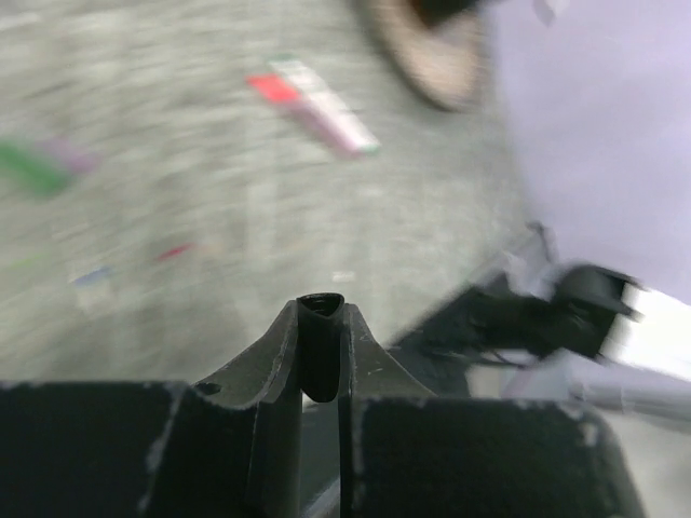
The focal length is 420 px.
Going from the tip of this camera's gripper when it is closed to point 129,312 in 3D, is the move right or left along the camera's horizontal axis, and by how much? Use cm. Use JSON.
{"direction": "left", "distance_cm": 10.8}

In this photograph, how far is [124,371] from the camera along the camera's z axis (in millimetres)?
217

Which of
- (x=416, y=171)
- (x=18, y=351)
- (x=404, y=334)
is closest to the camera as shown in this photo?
(x=18, y=351)

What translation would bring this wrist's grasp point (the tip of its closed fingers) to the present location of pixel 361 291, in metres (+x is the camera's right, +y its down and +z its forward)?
(0.020, 0.008, 0.205)

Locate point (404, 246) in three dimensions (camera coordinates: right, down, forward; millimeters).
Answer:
(58, -15, 407)

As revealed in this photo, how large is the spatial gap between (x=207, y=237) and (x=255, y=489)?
0.210 meters

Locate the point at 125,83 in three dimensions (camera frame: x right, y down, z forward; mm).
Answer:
(-121, -99, 233)

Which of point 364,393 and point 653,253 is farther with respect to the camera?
point 653,253

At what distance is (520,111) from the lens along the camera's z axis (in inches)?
25.67

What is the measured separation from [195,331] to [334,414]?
128 millimetres

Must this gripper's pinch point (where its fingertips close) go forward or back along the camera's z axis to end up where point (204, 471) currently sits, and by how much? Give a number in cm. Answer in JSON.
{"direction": "back", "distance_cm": 10.1}

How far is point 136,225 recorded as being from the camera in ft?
0.752

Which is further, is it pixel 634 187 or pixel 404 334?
pixel 634 187

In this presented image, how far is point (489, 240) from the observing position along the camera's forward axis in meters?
0.544

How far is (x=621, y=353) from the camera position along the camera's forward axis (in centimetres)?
36.6

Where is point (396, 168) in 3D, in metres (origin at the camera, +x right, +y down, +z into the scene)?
(0.051, -0.090, 0.412)

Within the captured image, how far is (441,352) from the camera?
1.370 feet

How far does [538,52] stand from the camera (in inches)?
24.12

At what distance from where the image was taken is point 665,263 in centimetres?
59.9

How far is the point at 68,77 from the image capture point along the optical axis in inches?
8.37

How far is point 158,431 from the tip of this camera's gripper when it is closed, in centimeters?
11.4

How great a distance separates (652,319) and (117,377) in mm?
401

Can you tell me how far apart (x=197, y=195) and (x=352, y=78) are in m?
0.198

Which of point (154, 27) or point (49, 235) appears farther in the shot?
point (154, 27)

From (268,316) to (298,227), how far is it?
71 mm

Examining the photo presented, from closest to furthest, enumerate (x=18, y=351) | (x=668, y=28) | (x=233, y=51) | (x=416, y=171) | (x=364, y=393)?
1. (x=364, y=393)
2. (x=18, y=351)
3. (x=233, y=51)
4. (x=416, y=171)
5. (x=668, y=28)

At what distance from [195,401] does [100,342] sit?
0.667 feet
